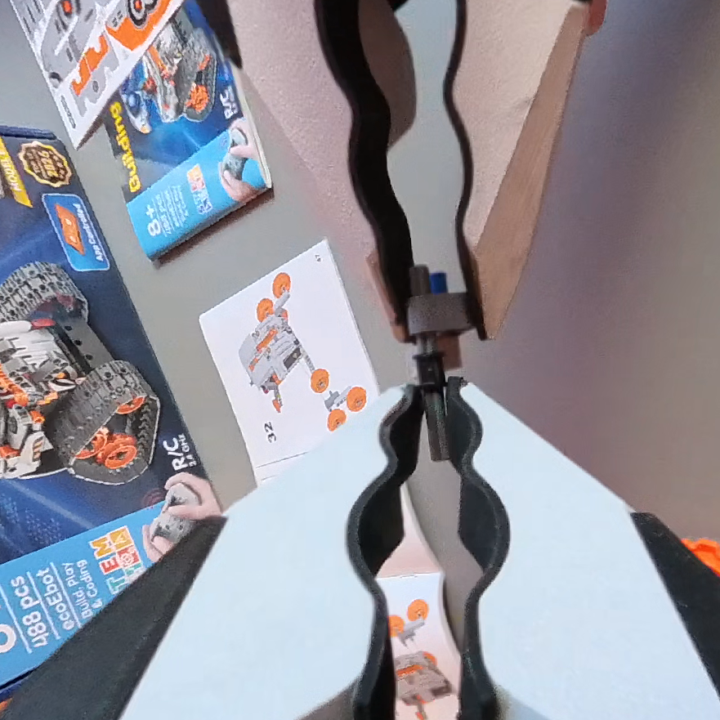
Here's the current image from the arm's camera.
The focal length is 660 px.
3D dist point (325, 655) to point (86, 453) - 38.6 cm
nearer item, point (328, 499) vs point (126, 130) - point (328, 499)
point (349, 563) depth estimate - 8.5 cm
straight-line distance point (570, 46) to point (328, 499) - 8.9 cm
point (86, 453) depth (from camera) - 42.2 cm
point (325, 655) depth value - 7.2 cm
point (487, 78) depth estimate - 12.5 cm
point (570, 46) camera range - 12.1 cm
